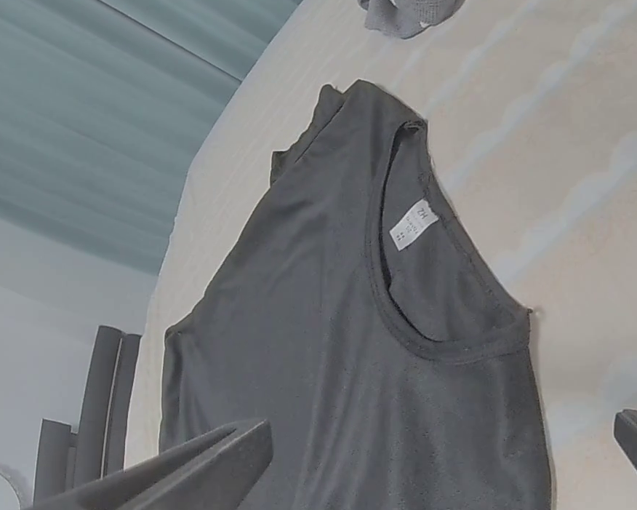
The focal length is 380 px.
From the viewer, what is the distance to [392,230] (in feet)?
0.808

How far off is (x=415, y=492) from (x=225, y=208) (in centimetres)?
60.8

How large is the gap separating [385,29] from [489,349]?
33.1 centimetres

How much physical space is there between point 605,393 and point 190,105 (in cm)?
191.7

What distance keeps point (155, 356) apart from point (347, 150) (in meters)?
0.701

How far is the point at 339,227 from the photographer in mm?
305

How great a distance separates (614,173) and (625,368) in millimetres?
84

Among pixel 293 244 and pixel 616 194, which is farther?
pixel 293 244

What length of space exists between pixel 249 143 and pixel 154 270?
2.239 meters

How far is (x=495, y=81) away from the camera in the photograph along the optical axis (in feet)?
0.680

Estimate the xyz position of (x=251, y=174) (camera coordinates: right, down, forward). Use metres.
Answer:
(-0.112, -0.127, 0.619)

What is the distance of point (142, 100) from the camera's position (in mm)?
1692

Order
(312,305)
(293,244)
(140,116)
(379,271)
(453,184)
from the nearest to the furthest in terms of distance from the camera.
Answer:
(453,184) < (379,271) < (312,305) < (293,244) < (140,116)

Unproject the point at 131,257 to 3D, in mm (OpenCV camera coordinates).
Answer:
(-1289, 23, 2578)

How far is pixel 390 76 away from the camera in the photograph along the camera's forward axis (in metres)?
0.331

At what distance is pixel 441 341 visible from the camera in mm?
185

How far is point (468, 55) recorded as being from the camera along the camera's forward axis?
239 mm

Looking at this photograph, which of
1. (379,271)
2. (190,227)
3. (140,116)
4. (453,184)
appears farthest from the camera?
(140,116)

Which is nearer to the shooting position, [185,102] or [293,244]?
[293,244]

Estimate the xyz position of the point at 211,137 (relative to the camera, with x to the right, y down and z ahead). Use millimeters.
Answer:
(-402, -420, 1373)

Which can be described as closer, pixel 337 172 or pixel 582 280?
pixel 582 280

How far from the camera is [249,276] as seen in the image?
440 millimetres

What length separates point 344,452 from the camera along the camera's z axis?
0.729 feet
